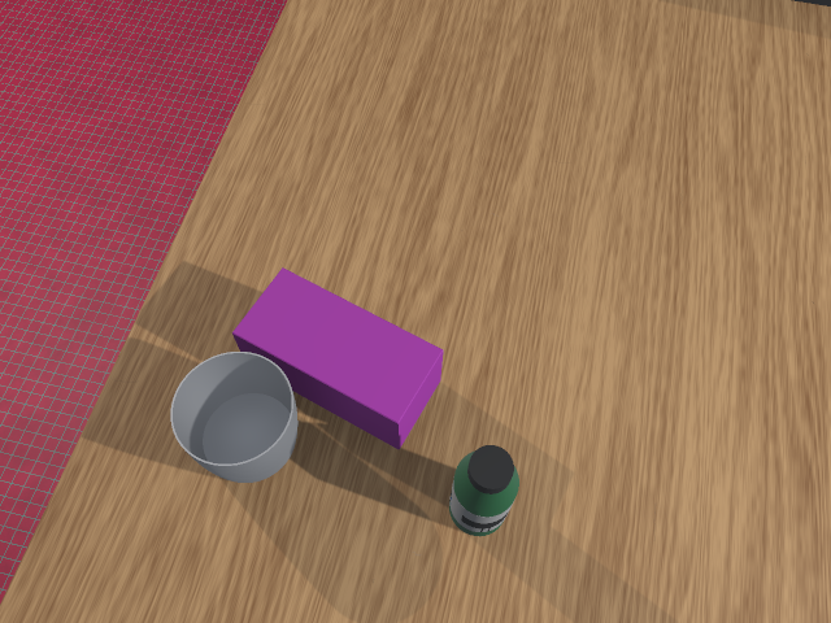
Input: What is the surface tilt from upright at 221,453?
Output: 90 degrees.
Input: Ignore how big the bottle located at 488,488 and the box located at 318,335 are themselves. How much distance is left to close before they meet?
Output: 0.055 meters.
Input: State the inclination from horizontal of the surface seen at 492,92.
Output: 0 degrees.
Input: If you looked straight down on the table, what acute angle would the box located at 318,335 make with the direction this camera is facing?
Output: 61 degrees.
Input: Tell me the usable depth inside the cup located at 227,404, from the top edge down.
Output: 0.066 meters.
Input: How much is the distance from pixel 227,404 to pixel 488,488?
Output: 0.250 meters.
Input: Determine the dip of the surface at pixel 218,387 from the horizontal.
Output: 83 degrees.
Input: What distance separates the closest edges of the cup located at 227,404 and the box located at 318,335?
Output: 0.007 meters.
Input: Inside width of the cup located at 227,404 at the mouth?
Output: 0.088 meters.
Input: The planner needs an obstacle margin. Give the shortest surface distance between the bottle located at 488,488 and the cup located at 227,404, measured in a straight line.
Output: 0.126 meters.
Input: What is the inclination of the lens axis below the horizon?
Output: 61 degrees.
